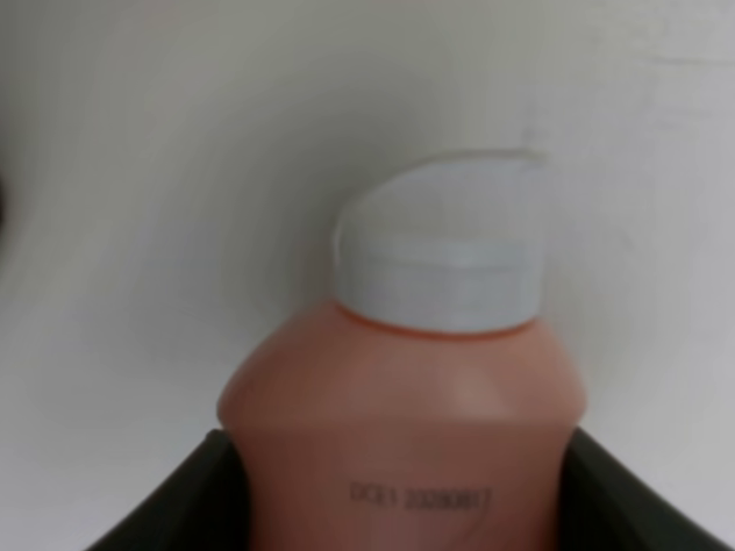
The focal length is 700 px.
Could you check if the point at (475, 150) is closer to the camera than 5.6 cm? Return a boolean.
False
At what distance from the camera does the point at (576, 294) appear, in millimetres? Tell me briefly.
The distance from the camera to the point at (576, 294) is 126 mm.
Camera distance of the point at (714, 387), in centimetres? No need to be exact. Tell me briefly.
From the lens, the point at (714, 387) is about 13 cm away.
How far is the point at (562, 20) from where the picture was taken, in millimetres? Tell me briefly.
The point at (562, 20) has a depth from the camera of 112 mm.
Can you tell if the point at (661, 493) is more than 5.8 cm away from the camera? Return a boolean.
True
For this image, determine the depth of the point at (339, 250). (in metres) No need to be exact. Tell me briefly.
The distance from the camera to the point at (339, 250) is 0.12 m.
